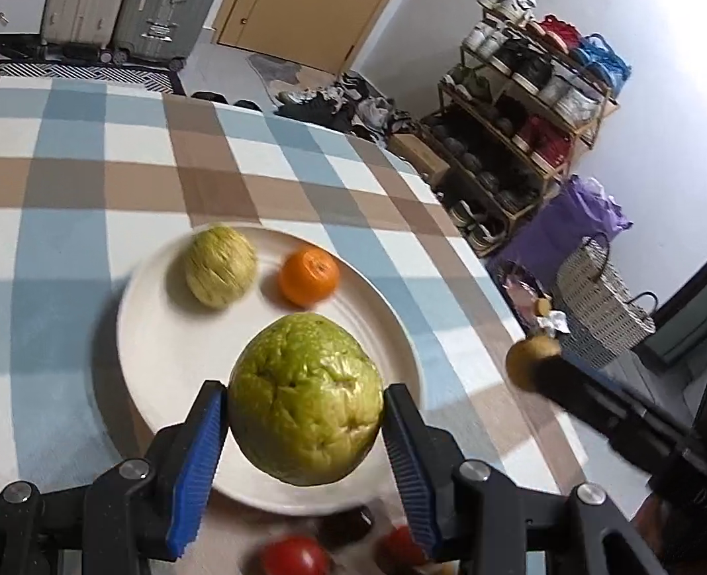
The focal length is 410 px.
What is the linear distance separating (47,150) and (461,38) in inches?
108.28

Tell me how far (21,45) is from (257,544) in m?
2.117

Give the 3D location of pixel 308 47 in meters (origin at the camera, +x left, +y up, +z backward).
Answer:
(0.296, 1.846, -2.738)

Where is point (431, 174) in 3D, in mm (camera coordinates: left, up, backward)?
(-390, 546, -1914)

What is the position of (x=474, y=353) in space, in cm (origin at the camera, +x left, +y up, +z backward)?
(-14.0, -7.4, -44.8)

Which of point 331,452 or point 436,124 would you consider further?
point 436,124

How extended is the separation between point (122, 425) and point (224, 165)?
0.311 meters

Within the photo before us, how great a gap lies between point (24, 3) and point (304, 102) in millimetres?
1520

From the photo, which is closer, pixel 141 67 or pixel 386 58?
pixel 141 67

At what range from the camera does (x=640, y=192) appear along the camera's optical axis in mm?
1610

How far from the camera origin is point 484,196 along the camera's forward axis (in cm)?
186.9

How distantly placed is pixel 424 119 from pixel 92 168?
2088 mm

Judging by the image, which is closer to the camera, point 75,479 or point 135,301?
point 75,479

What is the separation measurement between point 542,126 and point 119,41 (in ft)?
6.646

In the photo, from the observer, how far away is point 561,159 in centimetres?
161.1

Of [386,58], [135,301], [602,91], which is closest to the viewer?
[135,301]

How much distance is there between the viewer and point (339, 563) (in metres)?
0.221

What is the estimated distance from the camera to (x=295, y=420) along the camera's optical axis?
104mm

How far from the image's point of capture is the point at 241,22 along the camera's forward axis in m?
2.315

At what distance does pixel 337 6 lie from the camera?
8.382 ft

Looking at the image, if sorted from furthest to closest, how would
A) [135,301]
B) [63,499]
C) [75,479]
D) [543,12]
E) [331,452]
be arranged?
[543,12] → [135,301] → [75,479] → [331,452] → [63,499]

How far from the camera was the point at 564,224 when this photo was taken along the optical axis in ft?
5.000

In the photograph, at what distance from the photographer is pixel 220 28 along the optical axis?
2.279m
